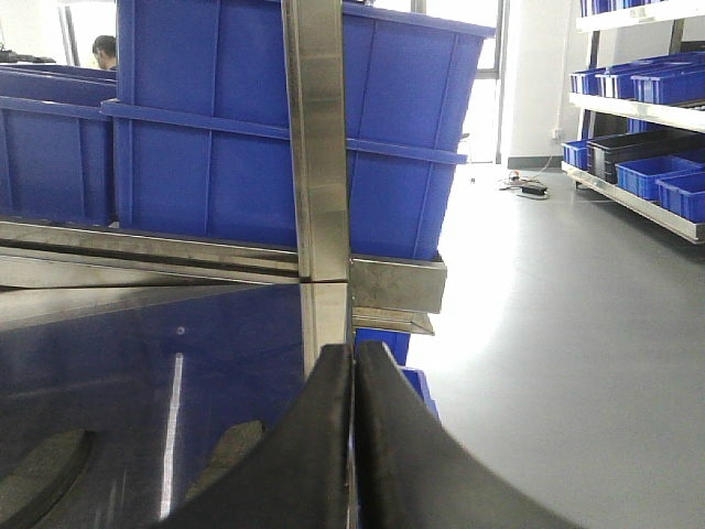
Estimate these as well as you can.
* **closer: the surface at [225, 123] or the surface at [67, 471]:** the surface at [67, 471]
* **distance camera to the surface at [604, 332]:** 96.4 inches
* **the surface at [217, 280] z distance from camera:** 26.7 inches
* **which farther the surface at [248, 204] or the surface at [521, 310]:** the surface at [521, 310]
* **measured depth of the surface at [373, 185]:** 28.8 inches
